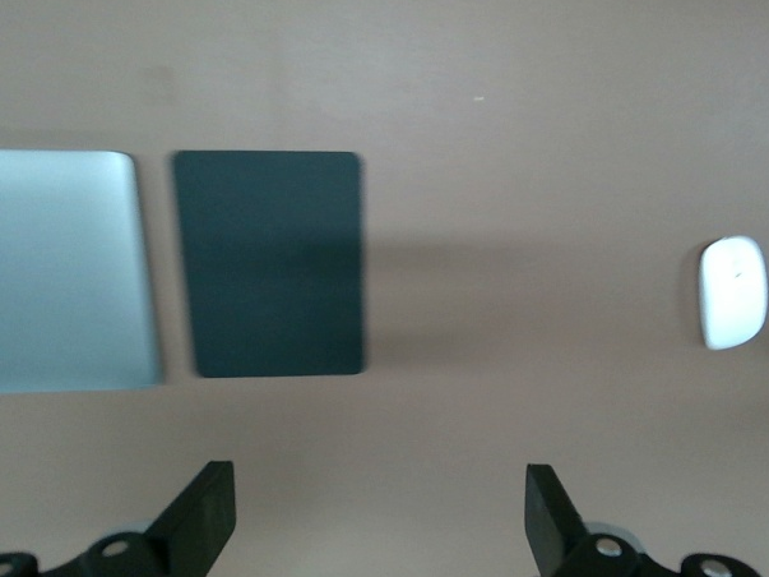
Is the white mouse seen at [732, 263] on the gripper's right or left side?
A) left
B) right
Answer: B
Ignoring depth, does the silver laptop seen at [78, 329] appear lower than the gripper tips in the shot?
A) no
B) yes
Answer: A
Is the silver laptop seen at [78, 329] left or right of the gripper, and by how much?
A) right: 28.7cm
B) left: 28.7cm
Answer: B
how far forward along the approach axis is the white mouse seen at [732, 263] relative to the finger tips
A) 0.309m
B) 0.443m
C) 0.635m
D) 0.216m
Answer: A
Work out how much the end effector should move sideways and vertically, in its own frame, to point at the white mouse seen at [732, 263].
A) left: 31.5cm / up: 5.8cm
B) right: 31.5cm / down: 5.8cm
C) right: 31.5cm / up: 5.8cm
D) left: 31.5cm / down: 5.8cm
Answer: C
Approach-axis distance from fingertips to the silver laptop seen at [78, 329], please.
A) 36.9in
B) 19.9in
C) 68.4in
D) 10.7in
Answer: D
